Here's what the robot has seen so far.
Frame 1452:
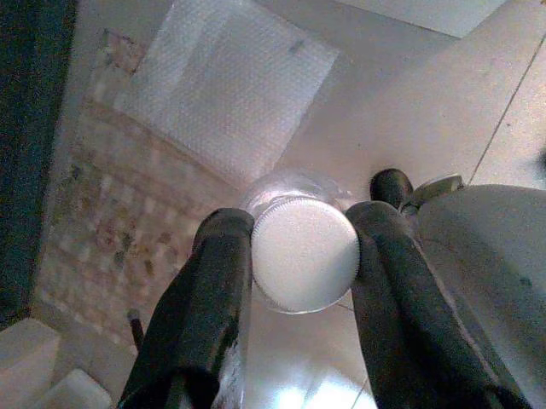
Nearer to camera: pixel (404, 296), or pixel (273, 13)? Going with pixel (404, 296).
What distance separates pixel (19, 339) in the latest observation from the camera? 77.5 centimeters, roughly.
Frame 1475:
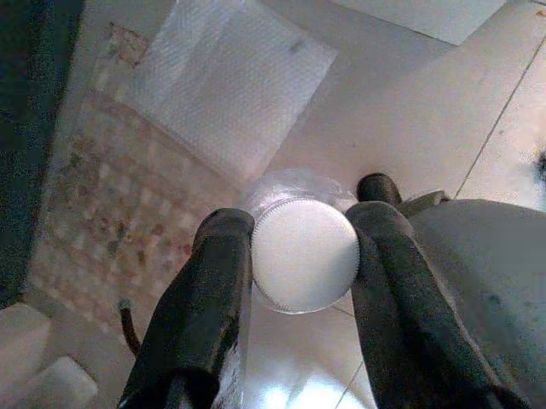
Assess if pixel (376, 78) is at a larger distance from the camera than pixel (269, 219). yes
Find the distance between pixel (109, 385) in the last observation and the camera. About 83.8 centimeters from the camera.
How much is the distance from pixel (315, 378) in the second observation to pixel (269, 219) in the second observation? Estimated: 70.3 centimeters.
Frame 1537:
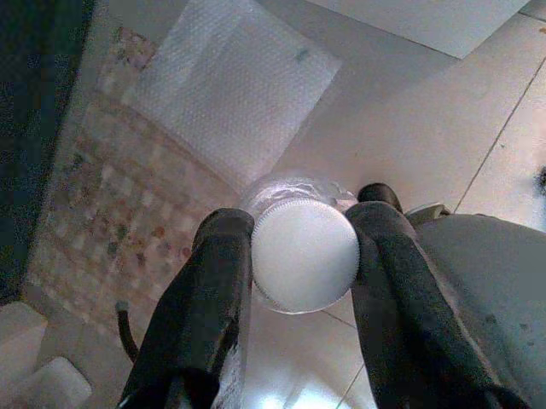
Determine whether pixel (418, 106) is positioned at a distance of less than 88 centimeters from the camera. yes
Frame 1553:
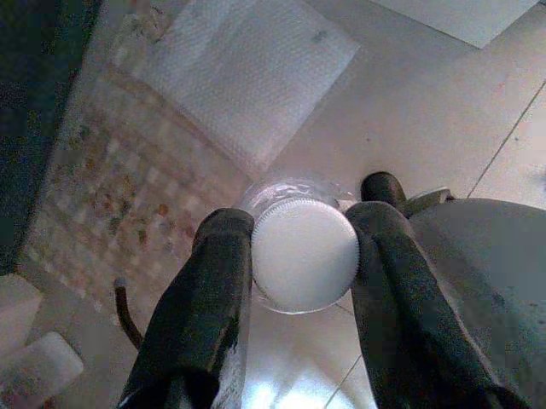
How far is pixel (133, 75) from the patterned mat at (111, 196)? Around 25.4 centimeters.
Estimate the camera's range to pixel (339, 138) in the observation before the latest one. Maybe 60.3 centimeters.
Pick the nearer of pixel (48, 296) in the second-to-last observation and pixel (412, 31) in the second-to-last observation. I'd say pixel (412, 31) in the second-to-last observation.
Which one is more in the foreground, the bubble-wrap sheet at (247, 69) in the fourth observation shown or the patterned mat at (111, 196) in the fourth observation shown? I'd say the bubble-wrap sheet.
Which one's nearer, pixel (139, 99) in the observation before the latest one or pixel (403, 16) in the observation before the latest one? The closer one is pixel (403, 16) in the observation before the latest one.
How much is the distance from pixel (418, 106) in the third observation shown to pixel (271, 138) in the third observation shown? Looks like 25.0 centimeters.
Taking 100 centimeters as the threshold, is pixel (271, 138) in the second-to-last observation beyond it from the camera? no
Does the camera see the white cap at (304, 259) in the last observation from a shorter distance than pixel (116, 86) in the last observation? yes
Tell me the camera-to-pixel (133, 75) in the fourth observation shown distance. I'd say 68.0 centimeters.
